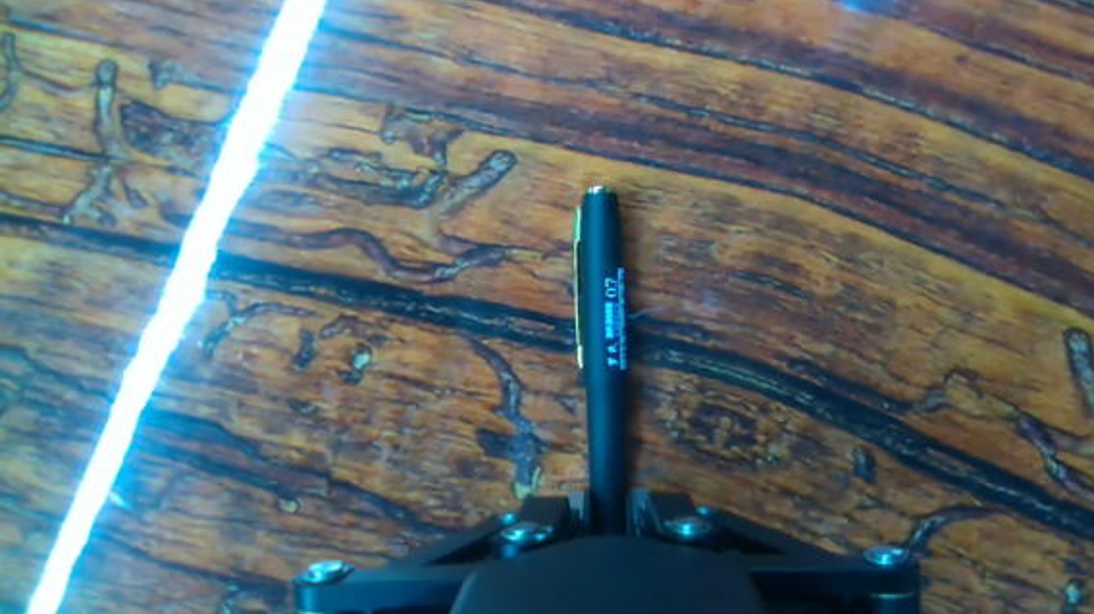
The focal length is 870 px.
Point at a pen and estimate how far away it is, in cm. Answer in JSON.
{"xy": [598, 224], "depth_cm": 25.6}
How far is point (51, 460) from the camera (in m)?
0.28
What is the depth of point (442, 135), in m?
0.27
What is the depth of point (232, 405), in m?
0.27
